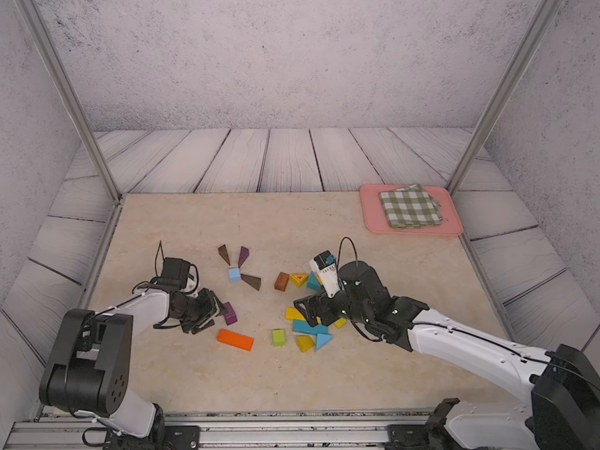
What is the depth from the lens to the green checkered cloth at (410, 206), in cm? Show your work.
True size ≈ 19.1 cm
Opposite edges: (383, 210), (438, 202)
Size in pixels = √((438 − 383)² + (210 − 202)²) = 56 px
Focal length ≈ 350 px
Distance = focal length × true size / size in pixels = 350 × 19.1 / 56 = 119.4 cm
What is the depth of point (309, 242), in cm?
110.1
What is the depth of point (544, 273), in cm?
86.5
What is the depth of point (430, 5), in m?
0.828
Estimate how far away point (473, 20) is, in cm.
85.1
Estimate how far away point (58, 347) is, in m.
0.471
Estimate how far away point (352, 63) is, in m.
0.933
